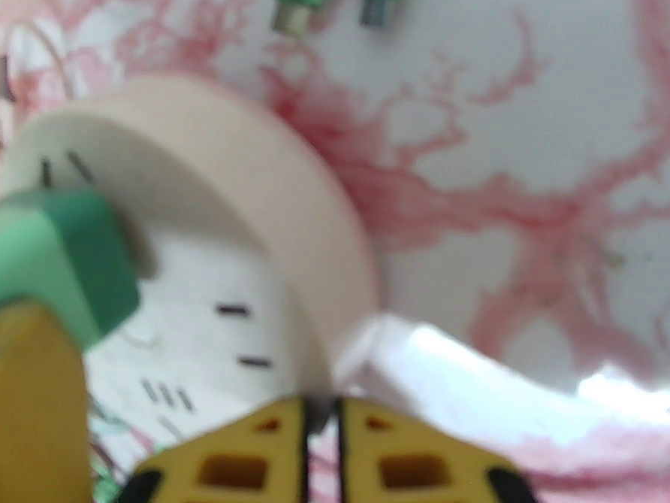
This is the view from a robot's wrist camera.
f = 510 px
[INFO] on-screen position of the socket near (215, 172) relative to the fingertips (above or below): above
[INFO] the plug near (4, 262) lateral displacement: left: 5.1 cm
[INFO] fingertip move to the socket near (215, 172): left: 2.1 cm, up: 4.8 cm, forward: 1.5 cm
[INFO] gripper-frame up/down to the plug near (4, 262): up: 4.4 cm
